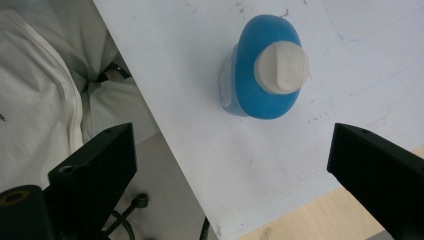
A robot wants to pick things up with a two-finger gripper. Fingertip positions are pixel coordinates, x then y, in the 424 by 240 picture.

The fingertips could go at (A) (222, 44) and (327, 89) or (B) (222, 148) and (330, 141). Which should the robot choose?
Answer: A

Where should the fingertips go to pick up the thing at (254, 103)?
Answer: [[225, 62], [313, 72]]

